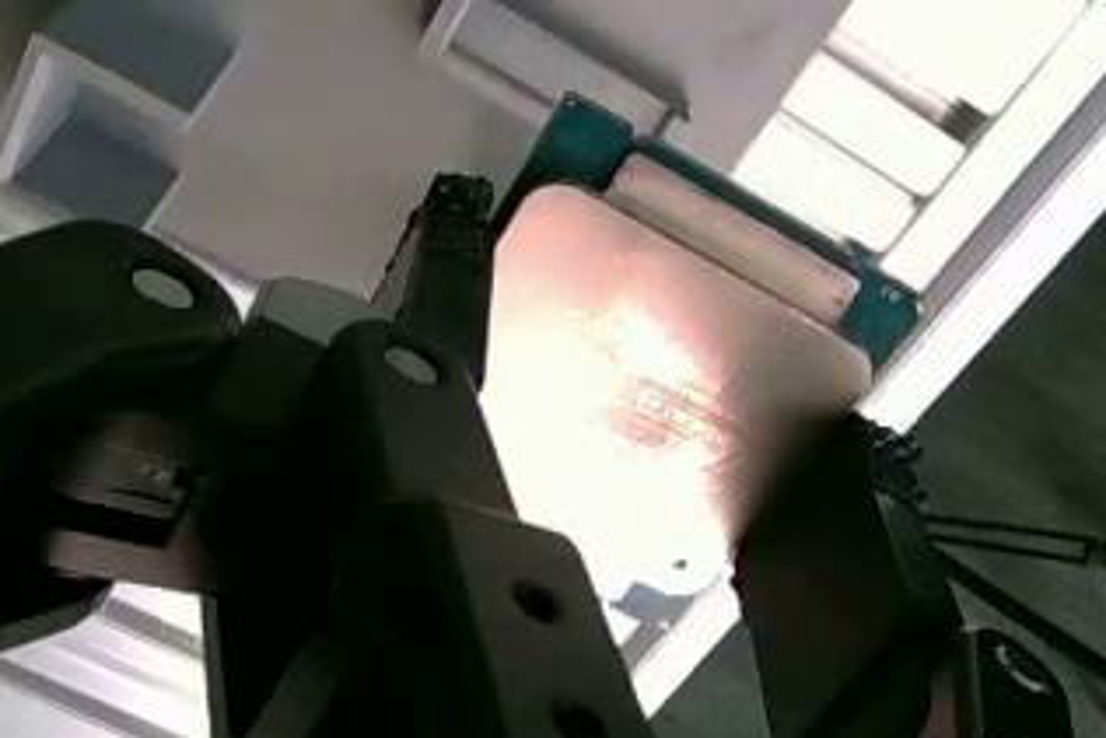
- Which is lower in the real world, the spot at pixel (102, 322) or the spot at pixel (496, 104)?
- the spot at pixel (496, 104)
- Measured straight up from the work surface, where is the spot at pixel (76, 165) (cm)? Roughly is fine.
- 2 centimetres
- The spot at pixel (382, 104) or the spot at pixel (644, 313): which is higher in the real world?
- the spot at pixel (644, 313)
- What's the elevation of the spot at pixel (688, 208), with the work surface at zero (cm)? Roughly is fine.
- 17 centimetres
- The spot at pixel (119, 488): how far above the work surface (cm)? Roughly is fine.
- 22 centimetres
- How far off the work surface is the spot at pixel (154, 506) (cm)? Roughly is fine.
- 22 centimetres
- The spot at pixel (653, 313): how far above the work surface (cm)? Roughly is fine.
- 17 centimetres
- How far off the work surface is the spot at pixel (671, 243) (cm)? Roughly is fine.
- 17 centimetres
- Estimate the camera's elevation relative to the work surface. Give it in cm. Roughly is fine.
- 30 centimetres
